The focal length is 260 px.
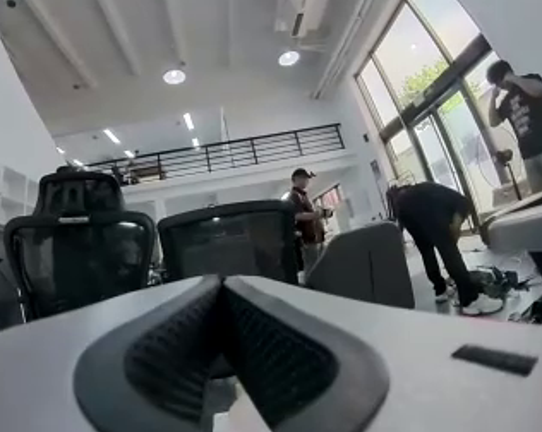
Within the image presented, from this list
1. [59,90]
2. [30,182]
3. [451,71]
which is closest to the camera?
[30,182]

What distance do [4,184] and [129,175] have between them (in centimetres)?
438.2

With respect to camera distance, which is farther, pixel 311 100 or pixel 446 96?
pixel 311 100

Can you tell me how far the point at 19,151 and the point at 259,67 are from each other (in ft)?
20.74

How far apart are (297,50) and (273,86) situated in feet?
4.03

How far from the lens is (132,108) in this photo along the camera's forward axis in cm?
558.9

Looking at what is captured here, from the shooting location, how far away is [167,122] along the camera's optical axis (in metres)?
6.05

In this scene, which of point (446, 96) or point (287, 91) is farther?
point (287, 91)

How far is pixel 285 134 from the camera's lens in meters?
6.87

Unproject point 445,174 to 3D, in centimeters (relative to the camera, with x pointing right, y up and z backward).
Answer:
(353.2, 68.5, -485.5)

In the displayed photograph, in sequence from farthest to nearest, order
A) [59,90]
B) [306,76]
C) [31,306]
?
1. [306,76]
2. [59,90]
3. [31,306]

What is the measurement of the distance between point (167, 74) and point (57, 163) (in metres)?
3.46

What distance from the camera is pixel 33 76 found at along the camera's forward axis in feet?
12.96

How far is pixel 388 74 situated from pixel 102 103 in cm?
722.6

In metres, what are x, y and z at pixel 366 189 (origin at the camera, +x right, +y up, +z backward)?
(2.542, 0.641, -6.861)

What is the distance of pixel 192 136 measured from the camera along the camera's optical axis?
6349mm

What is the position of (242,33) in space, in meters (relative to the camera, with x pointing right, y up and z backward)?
(-0.556, 4.379, -5.192)

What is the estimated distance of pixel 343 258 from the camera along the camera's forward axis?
3.260ft

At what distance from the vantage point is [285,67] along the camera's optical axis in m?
6.68

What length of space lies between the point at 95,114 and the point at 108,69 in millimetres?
1263

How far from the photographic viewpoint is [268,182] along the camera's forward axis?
21.824 ft

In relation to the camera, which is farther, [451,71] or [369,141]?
[369,141]

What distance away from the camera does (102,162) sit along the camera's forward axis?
5641mm
